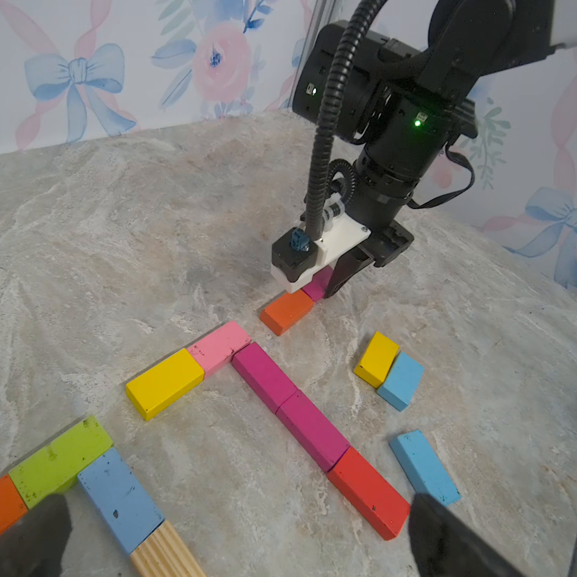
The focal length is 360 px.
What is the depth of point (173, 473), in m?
0.27
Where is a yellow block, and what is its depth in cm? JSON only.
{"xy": [175, 375], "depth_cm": 30.5}
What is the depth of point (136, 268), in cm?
39.4
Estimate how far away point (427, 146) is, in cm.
28.3
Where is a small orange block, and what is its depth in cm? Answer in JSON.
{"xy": [291, 305], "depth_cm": 39.1}
